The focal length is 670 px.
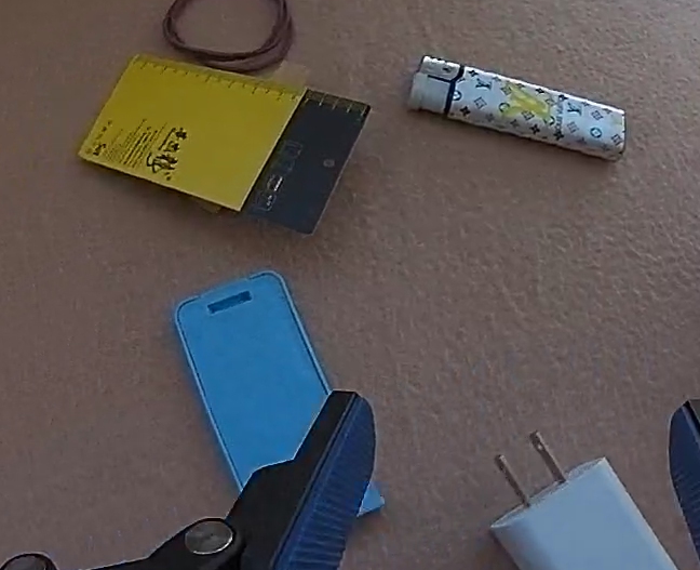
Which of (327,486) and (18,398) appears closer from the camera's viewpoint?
(327,486)

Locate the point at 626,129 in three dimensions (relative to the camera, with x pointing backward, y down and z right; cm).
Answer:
(-24.0, -6.2, 10.7)

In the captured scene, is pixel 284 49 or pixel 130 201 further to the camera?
pixel 284 49

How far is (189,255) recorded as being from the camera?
20.8 cm

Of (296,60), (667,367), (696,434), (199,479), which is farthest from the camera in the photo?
(296,60)

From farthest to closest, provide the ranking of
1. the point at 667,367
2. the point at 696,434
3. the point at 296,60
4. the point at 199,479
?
the point at 296,60 → the point at 667,367 → the point at 199,479 → the point at 696,434

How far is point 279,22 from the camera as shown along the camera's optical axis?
24.2cm

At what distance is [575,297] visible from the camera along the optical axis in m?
0.211

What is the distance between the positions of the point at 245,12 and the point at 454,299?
0.140 m

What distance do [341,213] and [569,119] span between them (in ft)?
0.295

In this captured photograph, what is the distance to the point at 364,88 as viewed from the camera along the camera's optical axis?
237 millimetres

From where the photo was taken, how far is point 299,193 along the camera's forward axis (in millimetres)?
199

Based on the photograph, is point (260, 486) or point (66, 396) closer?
point (260, 486)

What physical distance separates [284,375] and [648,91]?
0.187m

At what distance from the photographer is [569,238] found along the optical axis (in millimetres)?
219

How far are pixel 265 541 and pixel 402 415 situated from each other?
0.113m

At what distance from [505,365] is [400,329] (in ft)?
0.112

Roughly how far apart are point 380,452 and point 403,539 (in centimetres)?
2.6

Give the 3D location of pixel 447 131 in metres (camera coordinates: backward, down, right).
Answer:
(-0.232, -0.055, 0.034)

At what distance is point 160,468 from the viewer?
0.599 ft

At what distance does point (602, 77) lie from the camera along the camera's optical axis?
0.249 meters

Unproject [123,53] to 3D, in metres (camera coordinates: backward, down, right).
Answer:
(-0.235, -0.084, -0.091)

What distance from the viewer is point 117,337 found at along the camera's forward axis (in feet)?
0.643
